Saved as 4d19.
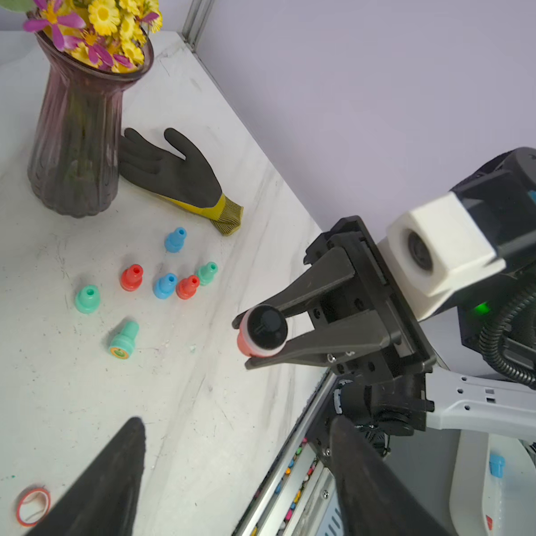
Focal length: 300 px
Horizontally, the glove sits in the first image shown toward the left.
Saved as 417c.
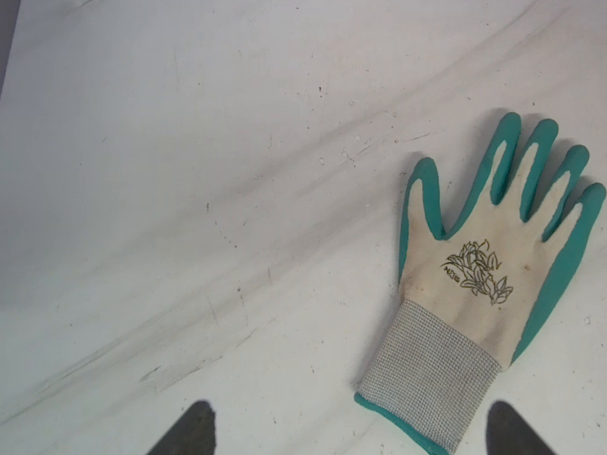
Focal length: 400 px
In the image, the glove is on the right.
